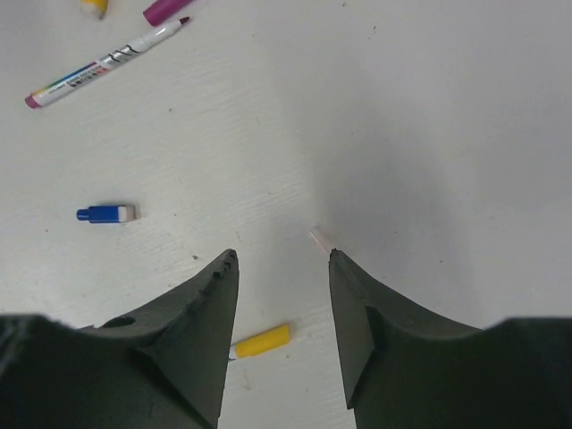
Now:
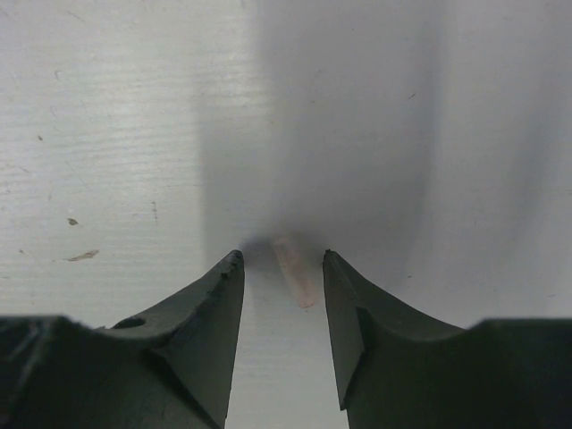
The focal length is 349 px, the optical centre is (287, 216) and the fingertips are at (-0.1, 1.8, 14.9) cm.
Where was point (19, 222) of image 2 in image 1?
[167, 267]
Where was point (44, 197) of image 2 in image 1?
[179, 247]
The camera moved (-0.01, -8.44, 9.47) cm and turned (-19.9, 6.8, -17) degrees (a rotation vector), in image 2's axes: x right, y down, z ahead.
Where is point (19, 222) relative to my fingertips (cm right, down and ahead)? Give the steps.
Same point in image 1: (167, 267)
Lens distortion: small
Corrected for the turn = (167, 267) rotated by (19.9, -6.8, 17) degrees = (123, 98)
Parallax in y = 98 - 222 = -124 px
Pixels from centre = 98 - 216 = -118 px
Depth = (focal length × move down - pixels from centre × move ahead) / parallax = (349 × (-8.44) - (-118) × 9.47) / (-124) = (-2945.56 - (-1117.46)) / (-124) = -1828.1 / (-124) = 14.7 cm
Right of the camera = (x - centre x) × depth / focal length = (19 - 287) × 14.7 / 349 = -11.3 cm
Down from the camera = (y - centre y) × depth / focal length = (222 - 216) × 14.7 / 349 = 0.3 cm
Offset = (right, down, depth) - fingertips = (-11.3, 0.3, 14.7) - (-0.1, 1.8, 14.9) = (-11.2, -1.5, -0.2) cm
Between the fingers? no
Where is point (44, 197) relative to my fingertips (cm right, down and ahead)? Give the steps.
Same point in image 1: (179, 247)
Lens distortion: small
Corrected for the turn = (179, 247) rotated by (19.9, -6.8, 17) degrees = (140, 80)
Parallax in y = 80 - 197 = -117 px
Pixels from centre = 80 - 216 = -136 px
Depth = (focal length × move down - pixels from centre × move ahead) / parallax = (349 × (-8.44) - (-136) × 9.47) / (-117) = (-2945.56 - (-1287.92)) / (-117) = -1657.64 / (-117) = 14.2 cm
Right of the camera = (x - centre x) × depth / focal length = (44 - 287) × 14.2 / 349 = -9.9 cm
Down from the camera = (y - centre y) × depth / focal length = (197 - 216) × 14.2 / 349 = -0.8 cm
Offset = (right, down, depth) - fingertips = (-9.9, -0.8, 14.2) - (-0.1, 1.8, 14.9) = (-9.8, -2.6, -0.7) cm
Between the fingers? no
